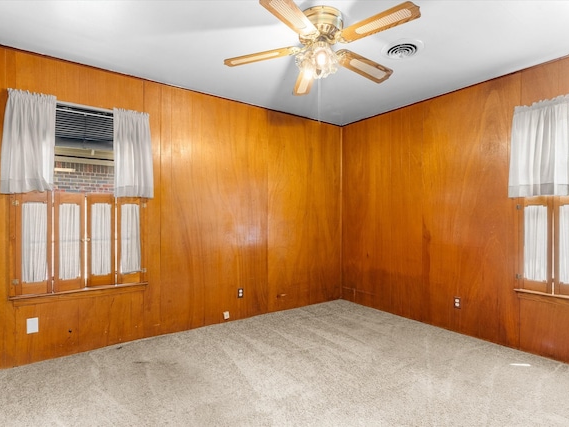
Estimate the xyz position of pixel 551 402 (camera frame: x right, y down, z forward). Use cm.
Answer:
(187, 132, 230)

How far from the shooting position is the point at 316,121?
16.1 ft

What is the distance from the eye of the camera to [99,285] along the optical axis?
321cm

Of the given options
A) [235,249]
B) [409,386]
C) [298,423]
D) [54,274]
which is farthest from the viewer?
[235,249]

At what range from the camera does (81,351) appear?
309 cm

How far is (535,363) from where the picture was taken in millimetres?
2897

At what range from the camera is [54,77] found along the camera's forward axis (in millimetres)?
3009

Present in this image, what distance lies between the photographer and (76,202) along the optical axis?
309 cm

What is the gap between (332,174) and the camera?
16.7 ft

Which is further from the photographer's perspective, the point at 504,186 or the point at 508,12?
the point at 504,186

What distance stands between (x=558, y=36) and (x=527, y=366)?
108 inches

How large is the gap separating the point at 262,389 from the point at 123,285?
178 cm

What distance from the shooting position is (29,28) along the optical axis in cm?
253

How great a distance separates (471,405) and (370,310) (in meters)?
2.27

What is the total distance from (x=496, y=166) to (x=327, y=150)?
2301 mm

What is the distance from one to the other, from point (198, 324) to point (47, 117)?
2.56 m

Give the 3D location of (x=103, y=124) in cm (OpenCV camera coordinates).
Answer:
(-183, -90, 333)

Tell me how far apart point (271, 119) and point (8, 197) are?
2.95 m

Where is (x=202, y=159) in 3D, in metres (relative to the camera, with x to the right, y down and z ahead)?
(-0.97, -0.64, 3.87)

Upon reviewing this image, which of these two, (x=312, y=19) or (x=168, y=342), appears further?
(x=168, y=342)

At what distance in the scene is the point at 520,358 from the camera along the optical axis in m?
3.00

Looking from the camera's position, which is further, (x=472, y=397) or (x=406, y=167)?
(x=406, y=167)

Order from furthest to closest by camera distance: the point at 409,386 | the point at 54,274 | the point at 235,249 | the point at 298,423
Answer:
the point at 235,249
the point at 54,274
the point at 409,386
the point at 298,423
